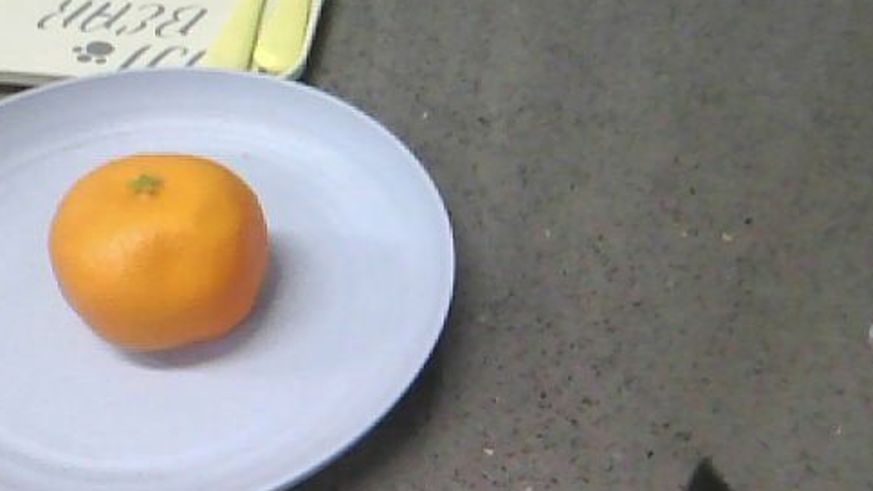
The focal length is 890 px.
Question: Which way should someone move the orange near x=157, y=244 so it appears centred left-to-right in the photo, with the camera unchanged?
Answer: Right.

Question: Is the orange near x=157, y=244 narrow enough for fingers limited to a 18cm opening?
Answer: Yep.

